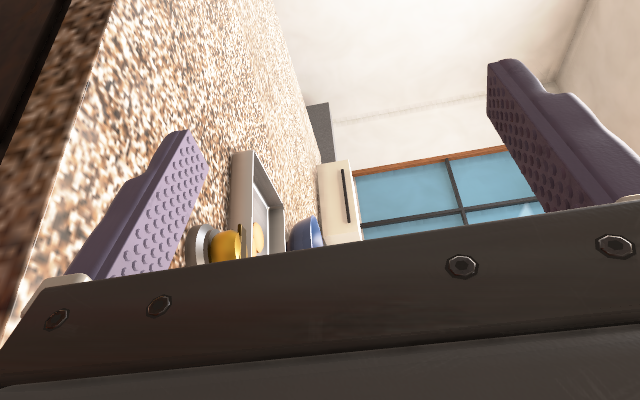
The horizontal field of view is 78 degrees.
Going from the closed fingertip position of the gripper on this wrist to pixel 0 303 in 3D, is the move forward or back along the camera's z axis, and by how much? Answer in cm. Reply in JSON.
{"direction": "forward", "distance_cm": 2.4}

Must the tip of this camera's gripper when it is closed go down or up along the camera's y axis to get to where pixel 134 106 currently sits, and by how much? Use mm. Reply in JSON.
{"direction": "up", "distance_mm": 40}

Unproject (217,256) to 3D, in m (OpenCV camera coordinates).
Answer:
(-0.089, 0.049, 0.341)

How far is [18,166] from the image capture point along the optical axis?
0.715ft

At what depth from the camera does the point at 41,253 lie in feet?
0.631

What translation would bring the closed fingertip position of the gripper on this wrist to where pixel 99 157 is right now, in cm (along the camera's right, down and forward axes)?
(-14.3, 0.3, 9.7)

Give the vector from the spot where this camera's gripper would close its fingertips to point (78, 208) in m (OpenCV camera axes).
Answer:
(-0.141, 0.035, 0.072)

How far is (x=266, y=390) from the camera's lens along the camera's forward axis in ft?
0.167

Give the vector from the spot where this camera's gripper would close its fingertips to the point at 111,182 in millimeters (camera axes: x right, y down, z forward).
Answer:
(-140, 19, 105)

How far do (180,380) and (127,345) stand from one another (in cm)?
1.4

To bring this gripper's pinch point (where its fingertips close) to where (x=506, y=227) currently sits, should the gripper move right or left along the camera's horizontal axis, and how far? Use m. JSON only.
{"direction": "right", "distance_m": 0.024}

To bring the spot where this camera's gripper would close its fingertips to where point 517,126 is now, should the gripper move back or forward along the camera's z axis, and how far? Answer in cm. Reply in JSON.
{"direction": "back", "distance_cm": 3.5}

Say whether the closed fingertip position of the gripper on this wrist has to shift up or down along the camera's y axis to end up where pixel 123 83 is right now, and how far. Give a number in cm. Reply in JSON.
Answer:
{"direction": "up", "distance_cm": 5.5}

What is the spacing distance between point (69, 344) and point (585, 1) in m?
4.012

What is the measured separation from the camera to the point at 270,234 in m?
0.595

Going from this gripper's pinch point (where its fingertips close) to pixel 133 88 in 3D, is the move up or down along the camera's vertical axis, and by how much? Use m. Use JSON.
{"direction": "up", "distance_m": 0.055}

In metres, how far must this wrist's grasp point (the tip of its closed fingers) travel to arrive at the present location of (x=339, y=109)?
3.833

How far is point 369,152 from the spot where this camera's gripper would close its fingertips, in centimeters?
366.9

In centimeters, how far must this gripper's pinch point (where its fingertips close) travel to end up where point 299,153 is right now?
92.2

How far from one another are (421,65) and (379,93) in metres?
0.454
